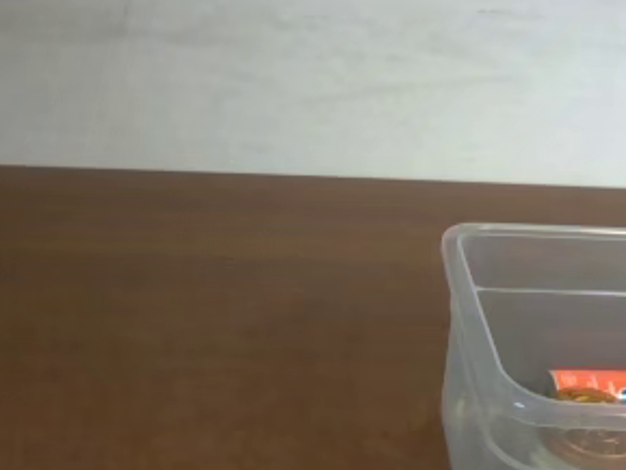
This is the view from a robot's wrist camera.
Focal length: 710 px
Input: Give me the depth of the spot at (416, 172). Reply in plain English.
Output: Relative to the camera, the spot at (416, 172) sits at a depth of 63.0 cm.
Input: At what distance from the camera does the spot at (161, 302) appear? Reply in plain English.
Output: The camera is separated from the spot at (161, 302) by 44.3 cm.
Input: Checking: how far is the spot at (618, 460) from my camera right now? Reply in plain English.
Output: The depth of the spot at (618, 460) is 23.0 cm.
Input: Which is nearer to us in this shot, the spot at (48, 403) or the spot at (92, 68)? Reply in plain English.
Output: Of the spot at (48, 403) and the spot at (92, 68), the shallower in depth is the spot at (48, 403).
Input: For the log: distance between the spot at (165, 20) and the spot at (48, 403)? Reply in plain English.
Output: From the spot at (165, 20) to the spot at (48, 403) it is 34.1 cm.
